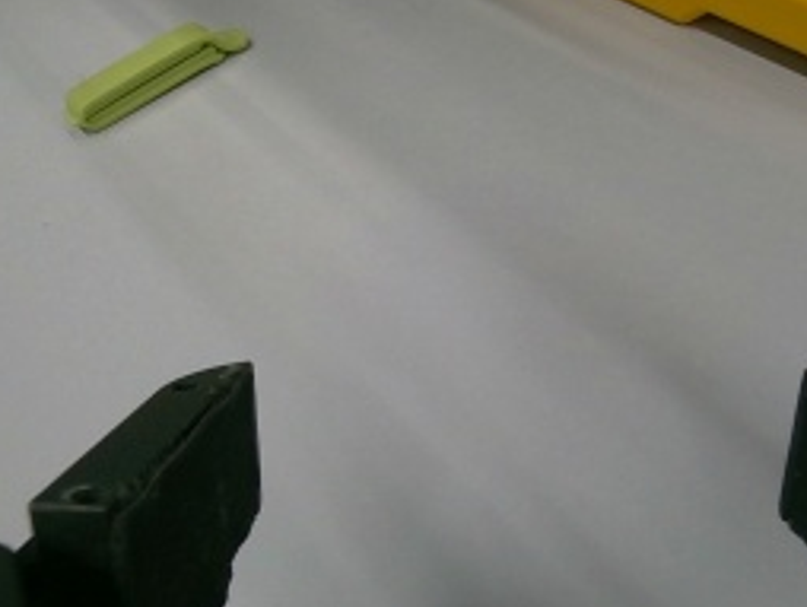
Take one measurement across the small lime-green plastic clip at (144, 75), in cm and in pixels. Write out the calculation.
Physical span: about 6.4 cm
Edges: (71, 116), (227, 29)
Span in the image = sqrt((227 - 71)^2 + (116 - 29)^2) = 179 px
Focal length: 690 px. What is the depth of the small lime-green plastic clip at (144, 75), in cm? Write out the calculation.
Distance from the camera = focal length * physical span / span in the image = 690 * 6.4 / 179 = 24.7 cm
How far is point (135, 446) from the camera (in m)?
0.07
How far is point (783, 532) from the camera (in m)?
0.14
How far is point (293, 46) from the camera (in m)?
0.25
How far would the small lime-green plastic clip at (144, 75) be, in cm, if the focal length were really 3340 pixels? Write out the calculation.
Distance from the camera = focal length * physical span / span in the image = 3340 * 6.4 / 179 = 119.4 cm
